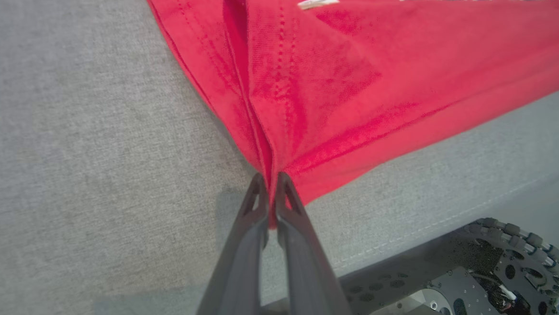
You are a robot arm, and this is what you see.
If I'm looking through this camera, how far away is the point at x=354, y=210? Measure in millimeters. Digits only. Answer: 145
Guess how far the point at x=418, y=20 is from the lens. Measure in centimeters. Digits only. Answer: 15
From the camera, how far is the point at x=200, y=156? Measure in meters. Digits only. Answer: 0.12
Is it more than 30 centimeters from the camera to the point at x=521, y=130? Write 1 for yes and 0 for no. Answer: 0
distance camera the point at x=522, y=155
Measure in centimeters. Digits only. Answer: 18
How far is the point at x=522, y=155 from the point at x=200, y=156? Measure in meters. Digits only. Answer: 0.24
